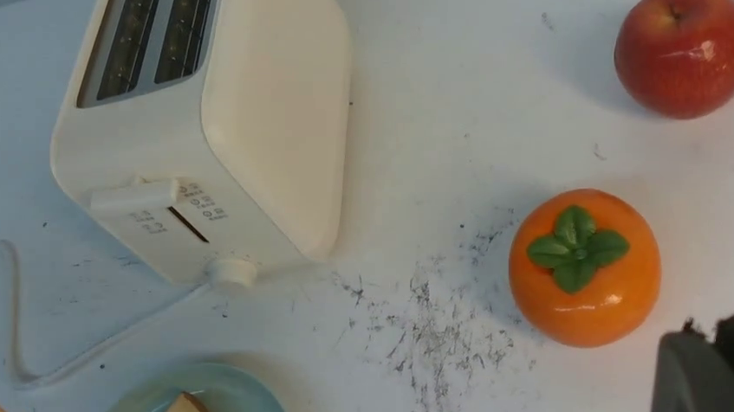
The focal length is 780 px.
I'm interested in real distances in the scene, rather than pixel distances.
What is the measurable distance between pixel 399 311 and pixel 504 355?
0.080 m

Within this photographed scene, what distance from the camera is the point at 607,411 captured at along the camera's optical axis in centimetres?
42.7

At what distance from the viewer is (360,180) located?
0.595 meters

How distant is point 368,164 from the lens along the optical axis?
1.968 feet

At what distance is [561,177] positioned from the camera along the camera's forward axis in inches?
20.48

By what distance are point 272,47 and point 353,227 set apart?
0.471 feet

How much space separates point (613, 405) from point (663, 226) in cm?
11.5

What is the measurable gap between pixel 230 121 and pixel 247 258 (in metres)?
0.114

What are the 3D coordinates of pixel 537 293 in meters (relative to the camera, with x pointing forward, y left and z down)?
(0.423, -0.092, 0.048)

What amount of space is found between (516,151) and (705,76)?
137 millimetres

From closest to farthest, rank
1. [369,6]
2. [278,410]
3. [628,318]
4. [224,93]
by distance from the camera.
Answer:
1. [628,318]
2. [224,93]
3. [278,410]
4. [369,6]

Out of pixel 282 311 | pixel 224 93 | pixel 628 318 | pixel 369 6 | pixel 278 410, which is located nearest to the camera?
pixel 628 318

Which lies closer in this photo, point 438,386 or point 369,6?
point 438,386

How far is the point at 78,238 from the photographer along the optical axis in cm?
69.3

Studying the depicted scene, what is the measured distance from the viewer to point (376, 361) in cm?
50.7

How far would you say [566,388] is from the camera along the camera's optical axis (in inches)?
17.48

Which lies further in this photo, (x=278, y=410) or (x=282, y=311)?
(x=282, y=311)

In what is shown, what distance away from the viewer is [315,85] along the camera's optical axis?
0.559 meters

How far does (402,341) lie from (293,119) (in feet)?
0.531

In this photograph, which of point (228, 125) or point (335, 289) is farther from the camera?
point (335, 289)

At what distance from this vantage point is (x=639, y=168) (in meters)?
0.499

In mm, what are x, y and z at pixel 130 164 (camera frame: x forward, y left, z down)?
(461, 136, -24)

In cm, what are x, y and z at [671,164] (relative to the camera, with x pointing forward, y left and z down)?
(49.1, -19.2, -2.7)
